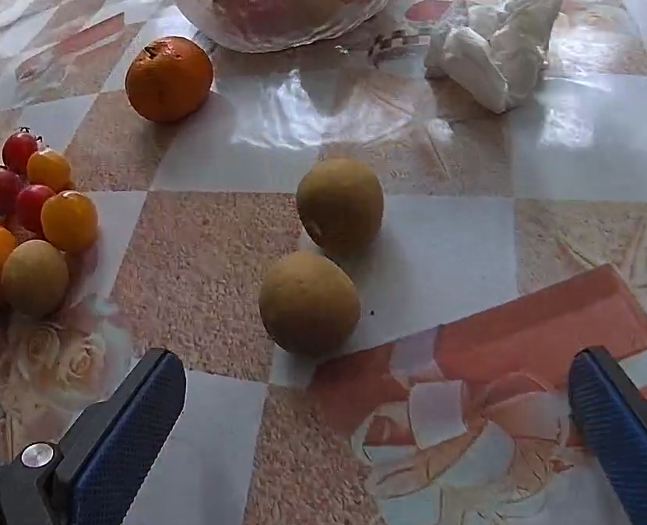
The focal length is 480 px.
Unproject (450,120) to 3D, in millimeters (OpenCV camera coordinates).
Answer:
(44, -49, 158)

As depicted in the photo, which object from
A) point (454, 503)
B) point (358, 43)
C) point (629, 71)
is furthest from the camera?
point (358, 43)

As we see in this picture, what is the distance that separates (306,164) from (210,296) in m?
0.056

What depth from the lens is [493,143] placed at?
0.490 ft

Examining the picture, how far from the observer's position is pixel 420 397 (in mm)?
118

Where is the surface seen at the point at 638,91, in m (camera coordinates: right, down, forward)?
(0.120, -0.064, 0.146)

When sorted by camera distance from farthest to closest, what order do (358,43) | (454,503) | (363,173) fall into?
(358,43) > (363,173) > (454,503)

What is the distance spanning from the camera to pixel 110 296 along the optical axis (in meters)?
0.155

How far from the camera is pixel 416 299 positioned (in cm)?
13.1

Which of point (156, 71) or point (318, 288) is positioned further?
point (156, 71)

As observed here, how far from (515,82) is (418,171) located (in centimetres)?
4.8

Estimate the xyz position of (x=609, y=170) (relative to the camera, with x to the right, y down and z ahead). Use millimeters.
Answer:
(93, -29, 134)

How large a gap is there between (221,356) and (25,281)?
0.255 ft

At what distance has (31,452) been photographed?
71 mm

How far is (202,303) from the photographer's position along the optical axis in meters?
0.145

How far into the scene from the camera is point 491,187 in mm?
142

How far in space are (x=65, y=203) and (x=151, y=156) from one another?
43 millimetres

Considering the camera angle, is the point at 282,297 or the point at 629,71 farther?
the point at 629,71

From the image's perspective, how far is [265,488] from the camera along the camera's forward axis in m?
0.115

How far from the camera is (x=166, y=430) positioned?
10.4cm

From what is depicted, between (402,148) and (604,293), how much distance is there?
0.266ft

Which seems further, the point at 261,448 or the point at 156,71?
the point at 156,71

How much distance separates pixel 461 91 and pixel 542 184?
5.1 cm
